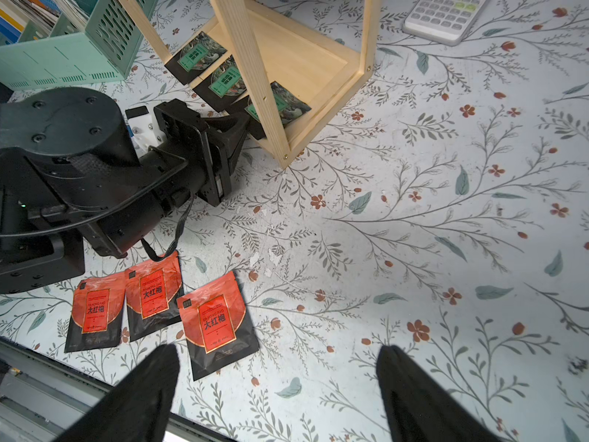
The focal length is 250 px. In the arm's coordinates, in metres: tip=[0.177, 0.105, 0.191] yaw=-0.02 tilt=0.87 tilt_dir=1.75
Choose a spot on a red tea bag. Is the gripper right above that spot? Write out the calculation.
Red tea bag: at (154, 280)
Going straight down, the gripper lands at: (321, 336)
Error right in the image ≈ -0.213 m
Error up in the image ≈ 0.061 m
Image right, in the arm's axes = (cos(yaw), sin(yaw)) = (cos(-0.02), sin(-0.02)) = (1.000, -0.020)
Image up, in the arm's axes = (-sin(yaw), cos(yaw)) = (0.020, 1.000)
Move = error right · image right + error up · image up = -0.213 · (1.000, -0.020) + 0.061 · (0.020, 1.000) = (-0.212, 0.065) m
New position = tip + move = (0.177, 0.105) + (-0.212, 0.065) = (-0.035, 0.170) m
Length of the move = √((-0.212)² + 0.065²) = 0.222 m
Lined up (within 0.02 m)? 0.222 ≥ 0.02, so no
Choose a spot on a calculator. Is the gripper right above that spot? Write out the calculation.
Calculator: at (438, 20)
Going straight down, the gripper lands at: (321, 336)
Error right in the image ≈ 0.185 m
Error up in the image ≈ 0.375 m
Image right, in the arm's axes = (cos(yaw), sin(yaw)) = (cos(-0.02), sin(-0.02)) = (1.000, -0.020)
Image up, in the arm's axes = (-sin(yaw), cos(yaw)) = (0.020, 1.000)
Move = error right · image right + error up · image up = 0.185 · (1.000, -0.020) + 0.375 · (0.020, 1.000) = (0.193, 0.371) m
New position = tip + move = (0.177, 0.105) + (0.193, 0.371) = (0.370, 0.476) m
Length of the move = √(0.193² + 0.371²) = 0.418 m
Lined up (within 0.02 m)? 0.418 ≥ 0.02, so no
